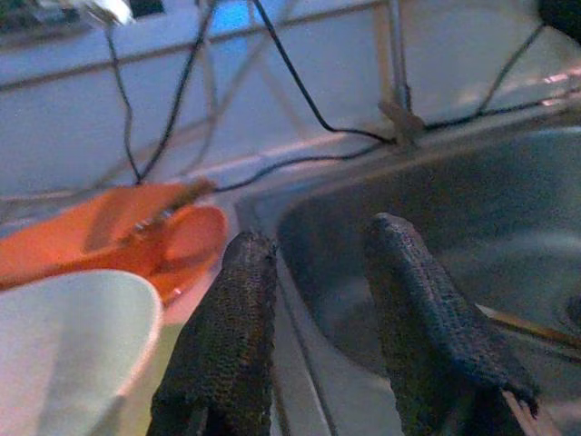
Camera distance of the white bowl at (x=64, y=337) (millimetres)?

210 millimetres

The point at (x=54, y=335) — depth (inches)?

8.3 inches

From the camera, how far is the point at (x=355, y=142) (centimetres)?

56.1 centimetres

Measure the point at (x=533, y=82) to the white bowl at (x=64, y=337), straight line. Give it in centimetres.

73.6 centimetres

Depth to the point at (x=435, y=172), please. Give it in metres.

0.518 metres

